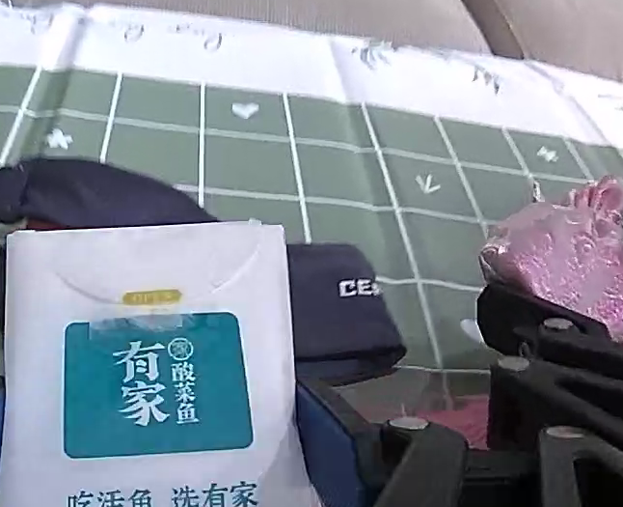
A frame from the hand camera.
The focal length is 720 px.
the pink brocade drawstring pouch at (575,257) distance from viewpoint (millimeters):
198
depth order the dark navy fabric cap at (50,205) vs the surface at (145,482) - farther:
dark navy fabric cap at (50,205)
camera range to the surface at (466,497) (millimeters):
95
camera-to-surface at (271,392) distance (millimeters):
139
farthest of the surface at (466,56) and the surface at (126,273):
surface at (466,56)
